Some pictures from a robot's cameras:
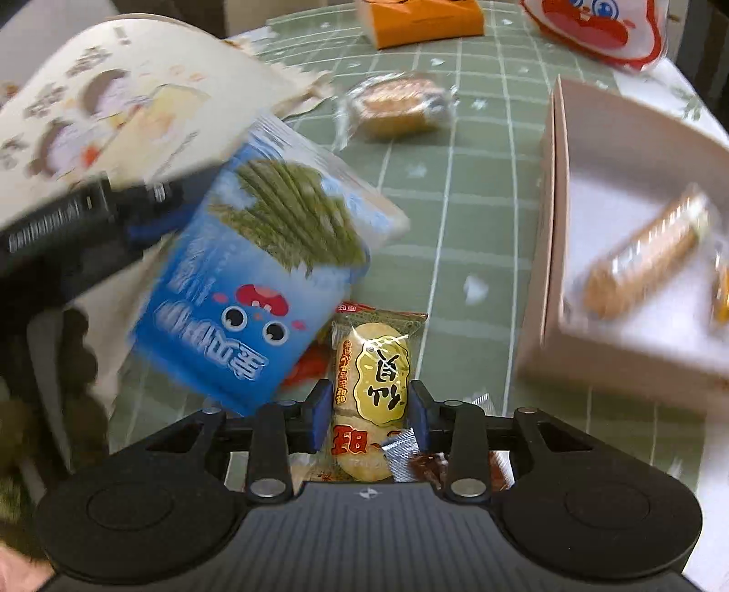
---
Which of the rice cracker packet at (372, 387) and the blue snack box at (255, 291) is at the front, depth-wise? The closer one is the rice cracker packet.
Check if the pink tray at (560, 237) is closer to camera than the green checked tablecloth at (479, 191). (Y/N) Y
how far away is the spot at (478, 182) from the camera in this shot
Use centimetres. Its depth is about 23.5 centimeters.
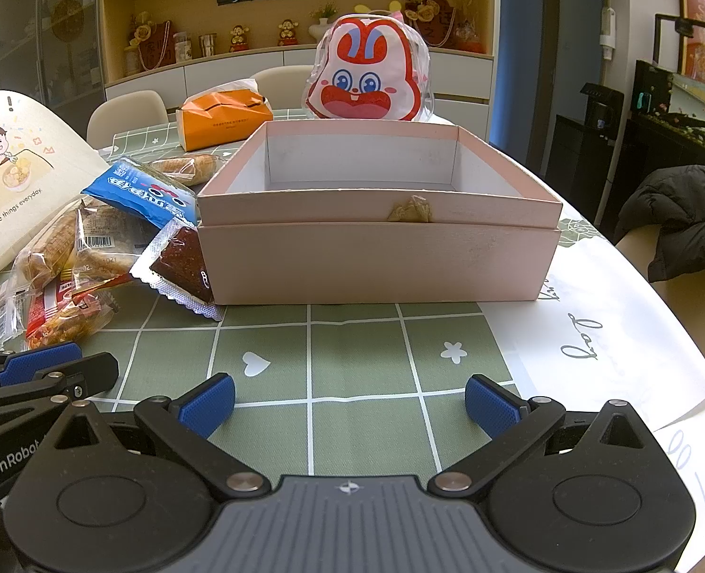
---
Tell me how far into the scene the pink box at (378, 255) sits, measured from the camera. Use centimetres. Approximately 18.5 centimeters.
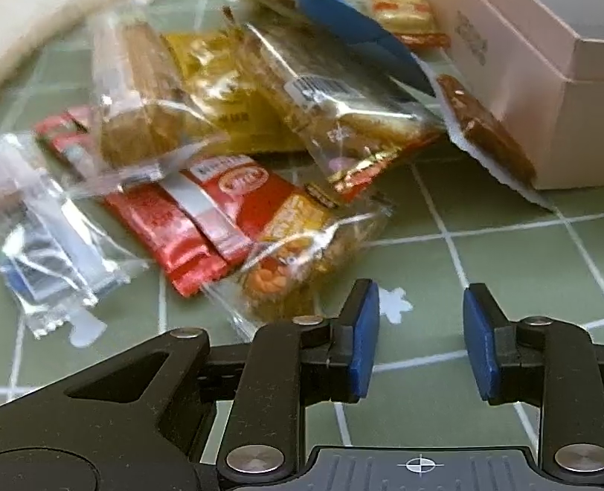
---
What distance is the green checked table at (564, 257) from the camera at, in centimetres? I'd estimate 19.0 centimeters.
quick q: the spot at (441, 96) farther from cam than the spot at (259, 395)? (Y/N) Y
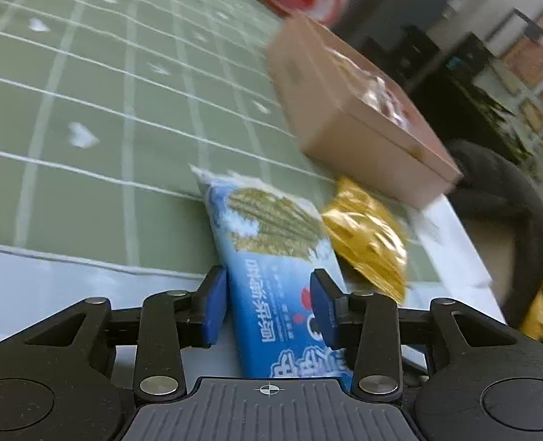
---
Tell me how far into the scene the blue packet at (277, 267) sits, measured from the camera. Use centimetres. That's 16.3 centimeters.
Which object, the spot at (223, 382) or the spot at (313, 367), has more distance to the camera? The spot at (313, 367) sits farther back.
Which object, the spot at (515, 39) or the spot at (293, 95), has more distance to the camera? The spot at (515, 39) is deeper.
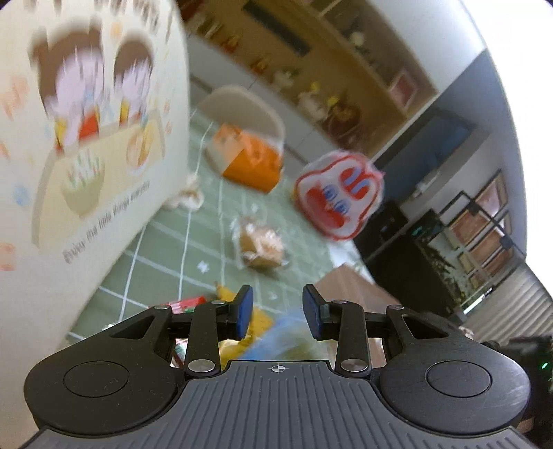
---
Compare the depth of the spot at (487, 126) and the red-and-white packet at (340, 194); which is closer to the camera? The red-and-white packet at (340, 194) sits closer.
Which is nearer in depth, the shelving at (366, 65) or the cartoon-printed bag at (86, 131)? The cartoon-printed bag, it seems.
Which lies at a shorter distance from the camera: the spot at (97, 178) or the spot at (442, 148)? It's the spot at (97, 178).
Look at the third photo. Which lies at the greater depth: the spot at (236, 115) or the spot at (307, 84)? My answer is the spot at (236, 115).
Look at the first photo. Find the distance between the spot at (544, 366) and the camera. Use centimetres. Around 16.3 centimeters.
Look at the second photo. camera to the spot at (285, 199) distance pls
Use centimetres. Roughly 16.9 centimeters from the viewpoint.
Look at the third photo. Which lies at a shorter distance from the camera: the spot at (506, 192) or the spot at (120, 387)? The spot at (120, 387) is in front.
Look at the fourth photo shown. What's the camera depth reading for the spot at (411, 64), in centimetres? 225.9 centimeters from the camera.
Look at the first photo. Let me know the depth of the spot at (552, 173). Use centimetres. Looks like 16.9 centimeters.
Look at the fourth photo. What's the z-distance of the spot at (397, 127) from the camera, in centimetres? The spot at (397, 127) sits about 31.3 centimeters away.
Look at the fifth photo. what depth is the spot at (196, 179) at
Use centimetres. Somewhere near 37.6 centimeters.
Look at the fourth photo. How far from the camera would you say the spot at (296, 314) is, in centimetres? Close to 15.4 centimeters.
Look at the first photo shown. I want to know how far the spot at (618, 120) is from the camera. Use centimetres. The spot at (618, 120) sits about 17.6 centimeters away.
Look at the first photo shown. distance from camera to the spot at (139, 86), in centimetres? 20.7 centimeters from the camera.
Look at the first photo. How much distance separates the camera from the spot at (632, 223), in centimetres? Around 19.8 centimeters.
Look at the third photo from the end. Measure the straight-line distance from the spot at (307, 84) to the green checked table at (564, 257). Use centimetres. That's roughly 11.4 centimeters.
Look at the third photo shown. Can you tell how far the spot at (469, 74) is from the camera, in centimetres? Roughly 27.9 centimeters from the viewpoint.
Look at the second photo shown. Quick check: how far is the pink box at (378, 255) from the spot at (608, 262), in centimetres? Close to 21.2 centimeters.
